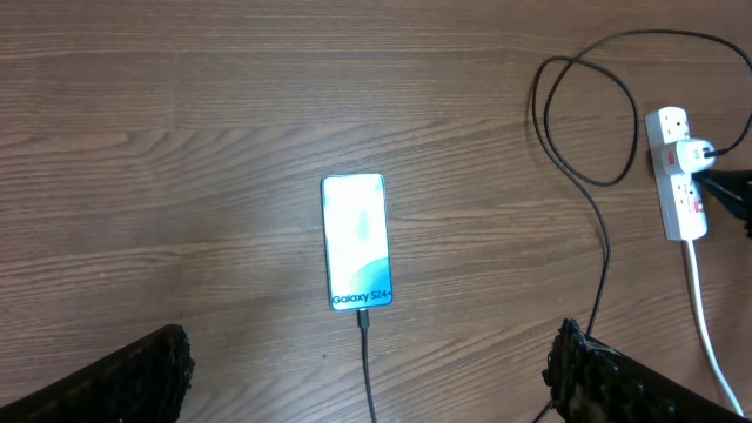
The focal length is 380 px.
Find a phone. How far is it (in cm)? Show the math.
Location: (354, 193)
Opposite edges: (352, 174), (361, 308)
Size in pixels = sqrt((361 - 352)^2 + (308 - 174)^2) = 134 px
Real size: about 15.9 cm
Distance = focal length * real size / size in pixels = 380 * 15.9 / 134 = 45.1 cm
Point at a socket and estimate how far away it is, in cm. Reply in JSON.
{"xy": [666, 122], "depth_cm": 58.3}
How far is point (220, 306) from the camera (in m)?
0.414
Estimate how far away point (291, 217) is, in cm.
44.2
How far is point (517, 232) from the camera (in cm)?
52.4
